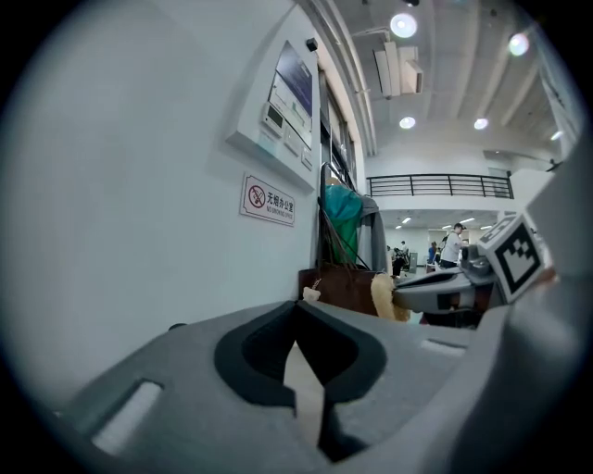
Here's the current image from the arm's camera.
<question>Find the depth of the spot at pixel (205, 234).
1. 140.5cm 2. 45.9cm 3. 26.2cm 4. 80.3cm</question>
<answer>3. 26.2cm</answer>
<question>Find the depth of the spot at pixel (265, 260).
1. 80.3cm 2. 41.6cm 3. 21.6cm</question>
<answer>2. 41.6cm</answer>
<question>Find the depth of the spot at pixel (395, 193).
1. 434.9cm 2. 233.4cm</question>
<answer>1. 434.9cm</answer>
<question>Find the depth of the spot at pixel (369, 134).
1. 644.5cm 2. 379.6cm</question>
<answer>2. 379.6cm</answer>
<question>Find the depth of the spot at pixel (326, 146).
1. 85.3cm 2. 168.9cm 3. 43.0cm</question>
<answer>2. 168.9cm</answer>
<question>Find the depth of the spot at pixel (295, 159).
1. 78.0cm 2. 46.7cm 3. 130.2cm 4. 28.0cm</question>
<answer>2. 46.7cm</answer>
